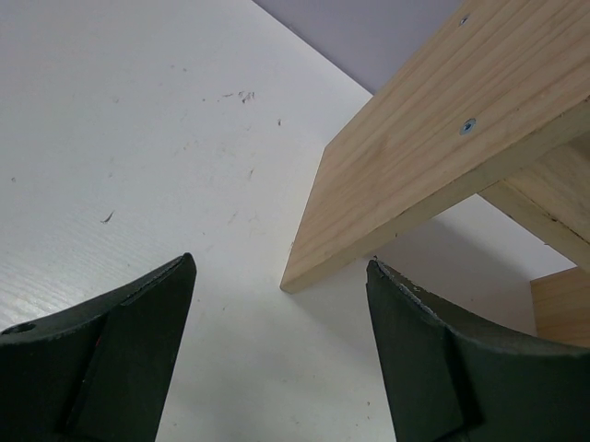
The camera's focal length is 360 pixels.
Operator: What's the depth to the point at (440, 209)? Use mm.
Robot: 198 mm.
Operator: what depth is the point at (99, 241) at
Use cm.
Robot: 27.6 cm.
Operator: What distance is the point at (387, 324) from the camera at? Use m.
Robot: 0.118 m.
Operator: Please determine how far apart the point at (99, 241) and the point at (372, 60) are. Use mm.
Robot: 437 mm.
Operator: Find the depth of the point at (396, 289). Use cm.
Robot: 10.9 cm.
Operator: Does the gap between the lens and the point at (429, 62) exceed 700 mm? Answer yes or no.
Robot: No.
